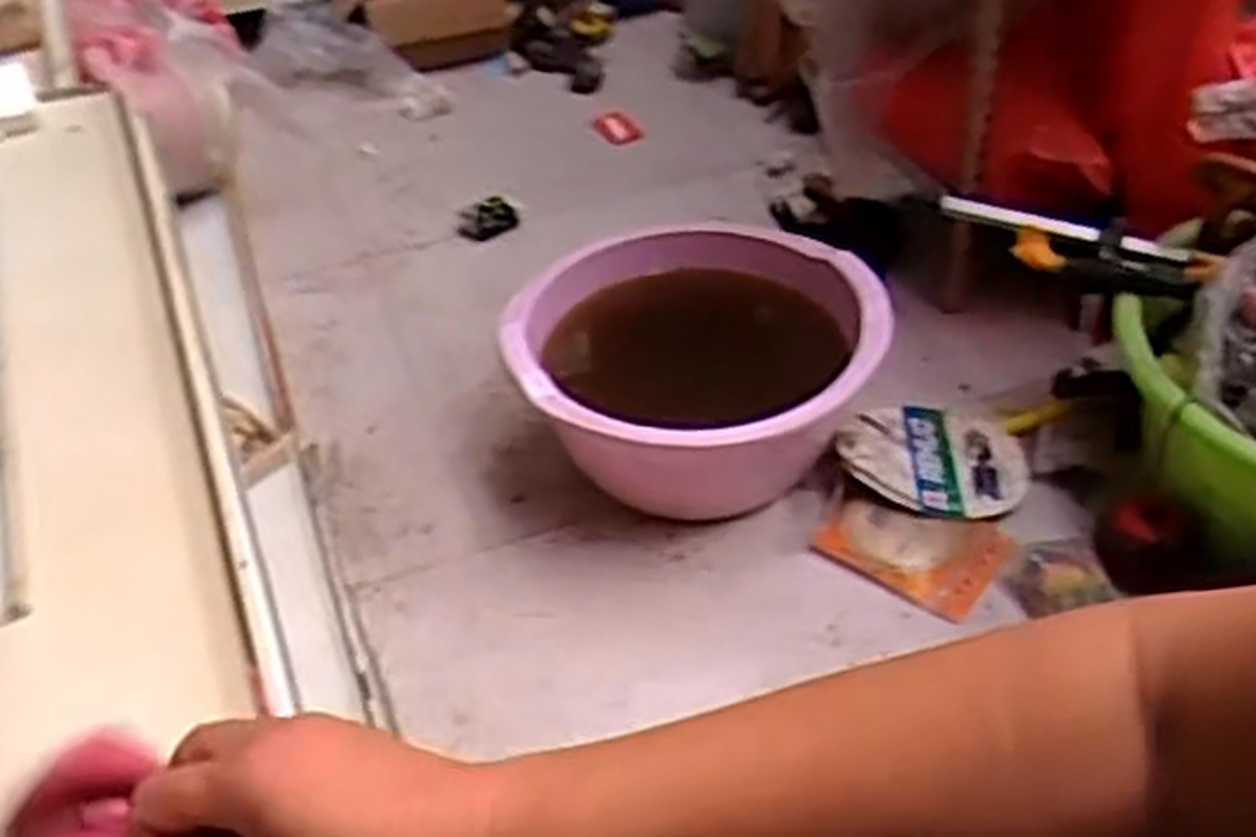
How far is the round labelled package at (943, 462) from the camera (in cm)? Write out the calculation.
Endpoints: (833, 447), (1029, 476)
Actual size ≈ 21.0 cm
Size in the image = √((1029 − 833)² + (476 − 447)²) = 198 px
Focal length ≈ 1270 px
Depth = focal length × actual size / size in the image = 1270 × 21.0 / 198 = 134.7 cm
